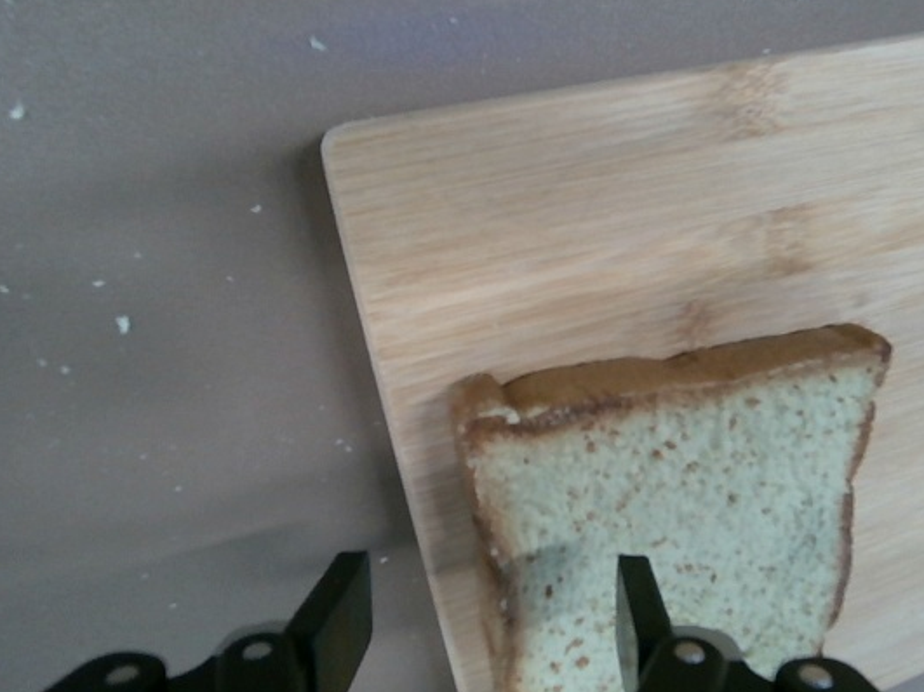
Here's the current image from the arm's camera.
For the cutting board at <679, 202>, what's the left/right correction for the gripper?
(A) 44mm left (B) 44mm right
B
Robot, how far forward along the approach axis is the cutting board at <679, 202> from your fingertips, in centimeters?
1.0cm.
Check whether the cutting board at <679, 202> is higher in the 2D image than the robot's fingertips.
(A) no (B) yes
B
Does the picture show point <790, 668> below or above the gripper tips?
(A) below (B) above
A
